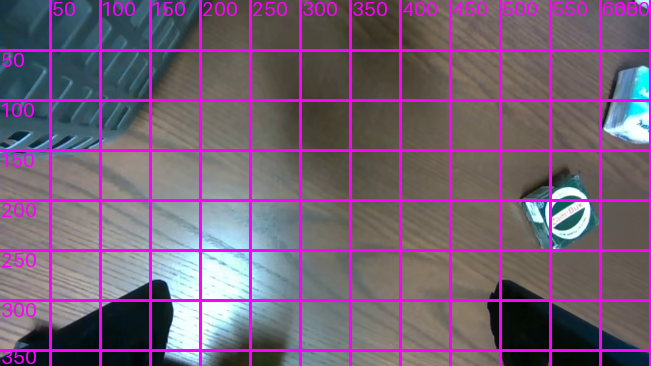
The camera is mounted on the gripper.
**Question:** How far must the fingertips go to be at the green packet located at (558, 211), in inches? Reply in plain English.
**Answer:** It's 14.0in.

